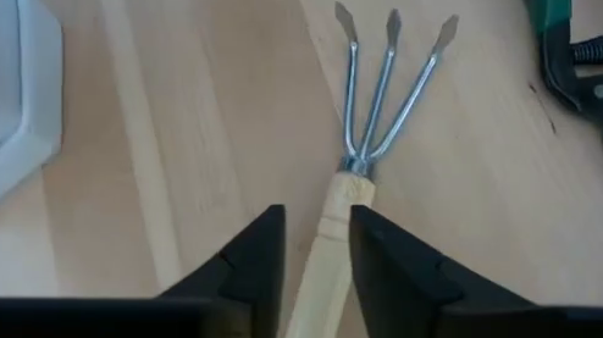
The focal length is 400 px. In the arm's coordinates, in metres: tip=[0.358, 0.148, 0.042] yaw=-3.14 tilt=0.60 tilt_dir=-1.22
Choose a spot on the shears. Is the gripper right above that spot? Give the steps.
Shears: at (593, 76)
Where the gripper would land: (330, 225)
Gap right in the image ≈ 0.094 m
Gap up in the image ≈ 0.051 m
Image right, in the arm's axes = (cos(yaw), sin(yaw)) = (cos(-3.14), sin(-3.14)) = (-1.000, -0.002)
Image up, in the arm's axes = (-sin(yaw), cos(yaw)) = (0.002, -1.000)
Move = gap right × image right + gap up × image up = 0.094 × (-1.000, -0.002) + 0.051 × (0.002, -1.000) = (-0.094, -0.051) m
Target = tip + move = (0.358, 0.148) + (-0.094, -0.051) = (0.264, 0.097) m
Distance to move = √((-0.094)² + (-0.051)²) = 0.107 m
Lined up (within 0.02 m)? 0.107 ≥ 0.02, so no
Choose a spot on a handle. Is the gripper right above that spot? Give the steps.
Handle: at (325, 277)
Where the gripper would land: (330, 225)
Gap right in the image ≈ -0.002 m
Gap up in the image ≈ -0.018 m
Image right, in the arm's axes = (cos(yaw), sin(yaw)) = (cos(-3.14), sin(-3.14)) = (-1.000, -0.002)
Image up, in the arm's axes = (-sin(yaw), cos(yaw)) = (0.002, -1.000)
Move = gap right × image right + gap up × image up = -0.002 × (-1.000, -0.002) + (-0.018) × (0.002, -1.000) = (0.002, 0.018) m
Target = tip + move = (0.358, 0.148) + (0.002, 0.018) = (0.360, 0.166) m
Distance to move = √(0.002² + 0.018²) = 0.018 m
Lined up (within 0.02 m)? 0.018 < 0.02, so yes
